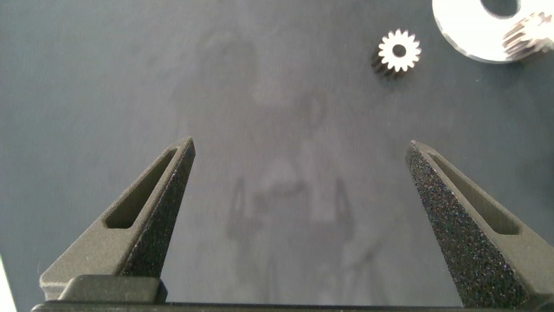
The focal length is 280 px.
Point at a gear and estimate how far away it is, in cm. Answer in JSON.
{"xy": [399, 51], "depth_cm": 28.7}
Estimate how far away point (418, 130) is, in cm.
30.1
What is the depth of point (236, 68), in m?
0.30
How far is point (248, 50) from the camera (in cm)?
30.6
